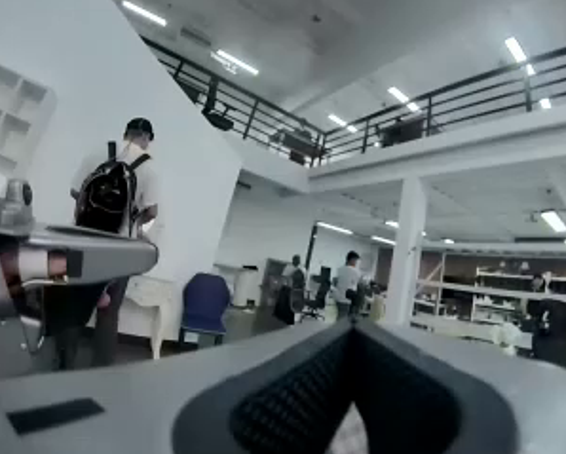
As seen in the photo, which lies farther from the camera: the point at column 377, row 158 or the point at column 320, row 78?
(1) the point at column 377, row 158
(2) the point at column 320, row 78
2
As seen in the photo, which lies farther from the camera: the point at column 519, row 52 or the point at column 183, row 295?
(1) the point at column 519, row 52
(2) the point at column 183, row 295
1
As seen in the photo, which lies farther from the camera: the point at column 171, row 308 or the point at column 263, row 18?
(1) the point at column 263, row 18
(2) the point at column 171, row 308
1
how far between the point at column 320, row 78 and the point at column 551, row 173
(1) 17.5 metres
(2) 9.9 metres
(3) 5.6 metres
3
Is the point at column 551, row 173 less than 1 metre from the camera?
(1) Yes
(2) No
2
